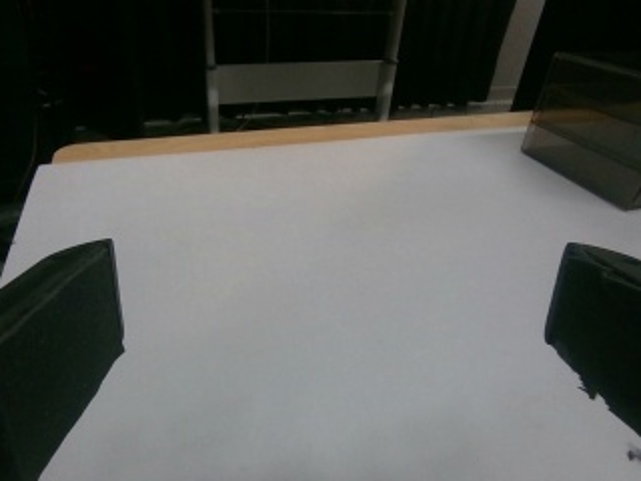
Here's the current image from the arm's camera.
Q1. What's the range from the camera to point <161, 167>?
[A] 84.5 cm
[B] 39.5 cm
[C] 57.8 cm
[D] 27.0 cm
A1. B

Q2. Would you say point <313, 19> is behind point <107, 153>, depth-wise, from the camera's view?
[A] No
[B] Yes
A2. B

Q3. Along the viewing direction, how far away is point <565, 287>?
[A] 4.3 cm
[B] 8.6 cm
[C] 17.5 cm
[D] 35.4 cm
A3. B

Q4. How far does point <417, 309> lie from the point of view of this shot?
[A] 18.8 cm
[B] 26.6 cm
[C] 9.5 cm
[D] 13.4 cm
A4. B

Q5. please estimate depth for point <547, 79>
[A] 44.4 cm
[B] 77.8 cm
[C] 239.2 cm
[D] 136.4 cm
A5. A

